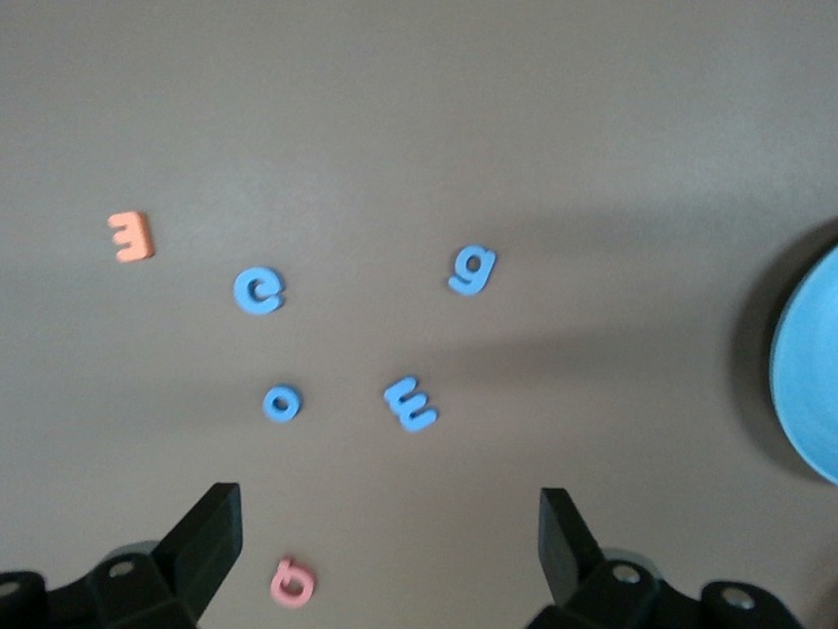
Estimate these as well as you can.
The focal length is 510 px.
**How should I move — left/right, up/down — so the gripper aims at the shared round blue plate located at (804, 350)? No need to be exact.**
right: 27 cm, then up: 3 cm

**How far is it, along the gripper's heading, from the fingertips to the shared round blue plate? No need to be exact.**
18 cm

